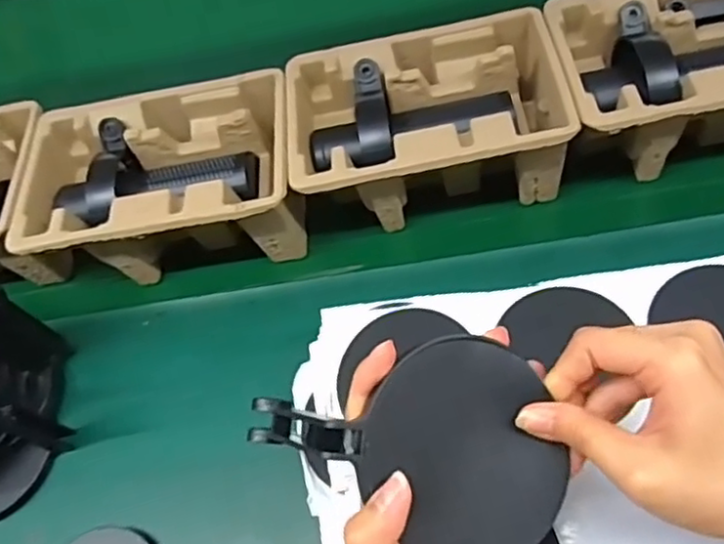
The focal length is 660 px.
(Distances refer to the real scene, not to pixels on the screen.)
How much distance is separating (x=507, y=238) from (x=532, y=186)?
0.240ft

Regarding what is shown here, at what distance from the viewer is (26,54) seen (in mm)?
1474

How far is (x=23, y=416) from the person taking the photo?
518mm

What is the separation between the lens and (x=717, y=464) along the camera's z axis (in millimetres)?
262

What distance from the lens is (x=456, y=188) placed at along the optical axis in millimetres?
584

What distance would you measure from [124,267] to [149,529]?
0.690 ft

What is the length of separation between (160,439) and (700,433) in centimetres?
41.1

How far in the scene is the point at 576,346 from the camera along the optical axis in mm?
295

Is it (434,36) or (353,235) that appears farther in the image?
(353,235)

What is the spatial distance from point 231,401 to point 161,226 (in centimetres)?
14.9

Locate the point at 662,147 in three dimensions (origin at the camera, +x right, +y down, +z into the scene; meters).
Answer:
(0.243, -0.100, 0.514)

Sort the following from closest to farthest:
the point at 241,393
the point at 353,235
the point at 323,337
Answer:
the point at 323,337
the point at 241,393
the point at 353,235

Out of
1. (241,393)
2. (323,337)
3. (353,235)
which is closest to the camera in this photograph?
(323,337)

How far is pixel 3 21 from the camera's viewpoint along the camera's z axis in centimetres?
140.4

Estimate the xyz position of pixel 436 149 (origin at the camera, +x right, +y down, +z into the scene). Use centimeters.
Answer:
(5.7, -9.3, 49.5)

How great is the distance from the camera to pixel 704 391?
0.868 feet

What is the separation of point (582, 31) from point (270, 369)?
38.9 cm

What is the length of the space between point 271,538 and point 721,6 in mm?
547

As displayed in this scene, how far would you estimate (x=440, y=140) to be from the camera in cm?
49.9

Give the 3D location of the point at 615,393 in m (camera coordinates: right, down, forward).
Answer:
(0.118, 0.056, 0.308)

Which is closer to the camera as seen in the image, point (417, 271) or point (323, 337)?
point (323, 337)

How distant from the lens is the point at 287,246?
1.912 ft

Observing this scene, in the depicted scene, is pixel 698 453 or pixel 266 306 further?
pixel 266 306
